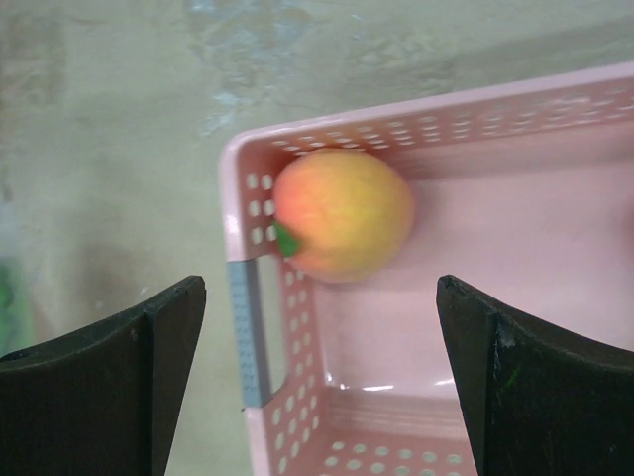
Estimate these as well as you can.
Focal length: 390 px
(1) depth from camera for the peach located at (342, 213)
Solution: Approximately 188 mm.
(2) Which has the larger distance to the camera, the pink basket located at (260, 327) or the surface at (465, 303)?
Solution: The pink basket located at (260, 327).
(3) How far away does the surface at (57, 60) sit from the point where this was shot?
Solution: Approximately 334 mm.
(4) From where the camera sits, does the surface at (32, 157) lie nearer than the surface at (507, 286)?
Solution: No.
